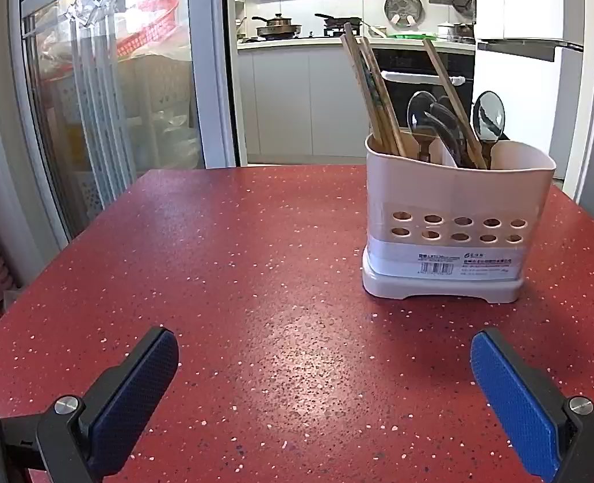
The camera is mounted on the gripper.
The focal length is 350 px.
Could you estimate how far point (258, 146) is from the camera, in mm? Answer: 2192 millimetres or so.
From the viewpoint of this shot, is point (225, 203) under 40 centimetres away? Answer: Nope
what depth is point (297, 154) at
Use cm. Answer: Roughly 215.1 centimetres from the viewpoint.
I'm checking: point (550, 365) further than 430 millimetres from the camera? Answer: Nope
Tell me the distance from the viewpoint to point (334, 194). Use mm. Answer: Estimated at 506 millimetres.
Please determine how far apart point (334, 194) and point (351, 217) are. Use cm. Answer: The distance is about 7.7 centimetres.
